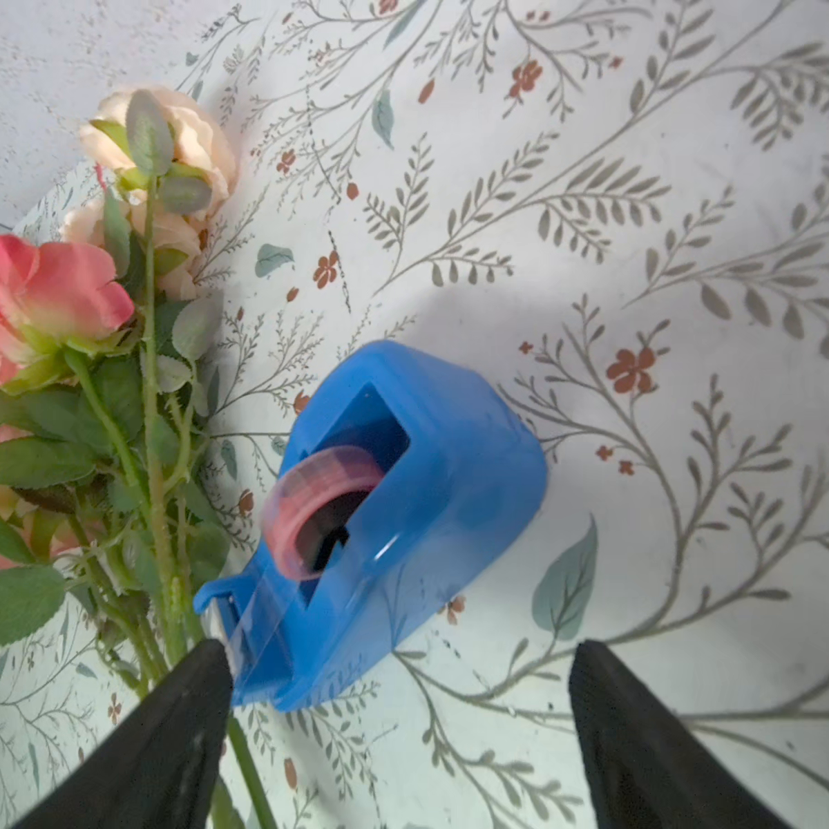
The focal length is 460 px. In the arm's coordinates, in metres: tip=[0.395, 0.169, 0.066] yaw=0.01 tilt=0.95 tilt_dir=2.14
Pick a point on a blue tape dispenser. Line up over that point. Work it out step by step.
Blue tape dispenser: at (403, 517)
Where the gripper would land: (513, 636)
Offset right in the picture ≈ -0.005 m
Offset up in the picture ≈ 0.030 m
Picture right, in the arm's axes = (cos(yaw), sin(yaw)) = (cos(0.01), sin(0.01)) = (1.000, 0.010)
Picture up, in the arm's axes = (-sin(yaw), cos(yaw)) = (-0.010, 1.000)
Move = offset right × picture right + offset up × picture up = -0.005 × (1.000, 0.010) + 0.030 × (-0.010, 1.000) = (-0.005, 0.030) m
Target = tip + move = (0.395, 0.169) + (-0.005, 0.030) = (0.390, 0.199) m
Distance to move = √((-0.005)² + 0.030²) = 0.030 m
Lined up before the move (within 0.02 m)? 0.030 ≥ 0.02, so no
